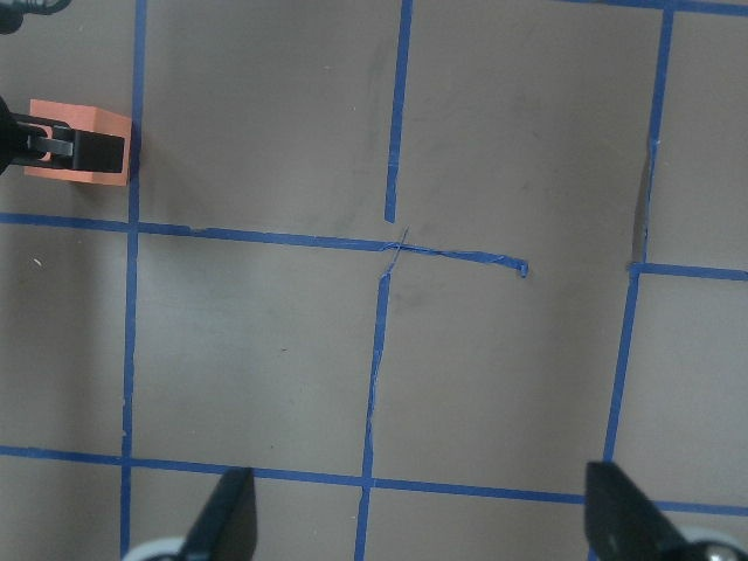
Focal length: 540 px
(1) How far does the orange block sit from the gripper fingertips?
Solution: My estimate: 43.0 centimeters.
